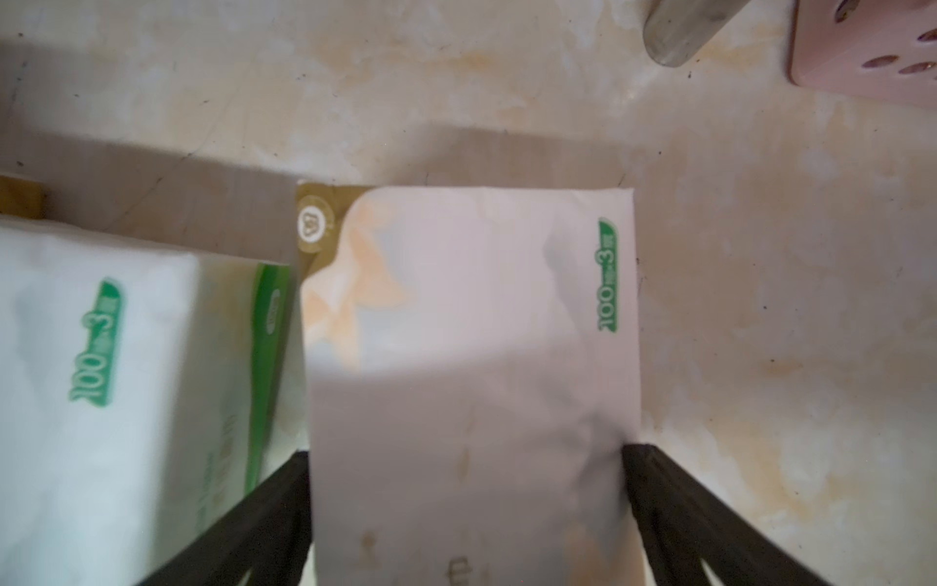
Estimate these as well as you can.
the end white tissue pack at x=141, y=328 L-R distance from jaws = 8.0 cm to the left
camera range to the end white tissue pack at x=141, y=328 = 7.9 cm
EE vertical move in image to aim at the end white tissue pack at x=141, y=328 = Up
